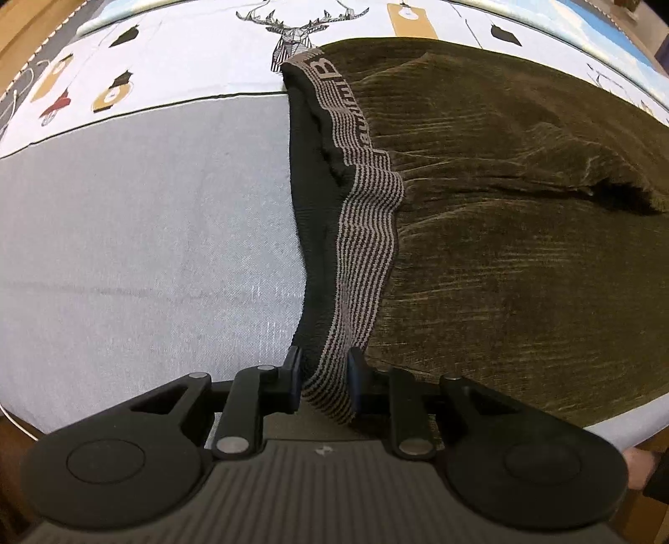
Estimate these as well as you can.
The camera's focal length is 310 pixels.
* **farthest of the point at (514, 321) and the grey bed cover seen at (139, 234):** the grey bed cover seen at (139, 234)
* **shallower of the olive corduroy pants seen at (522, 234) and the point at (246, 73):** the olive corduroy pants seen at (522, 234)
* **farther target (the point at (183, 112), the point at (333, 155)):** the point at (183, 112)
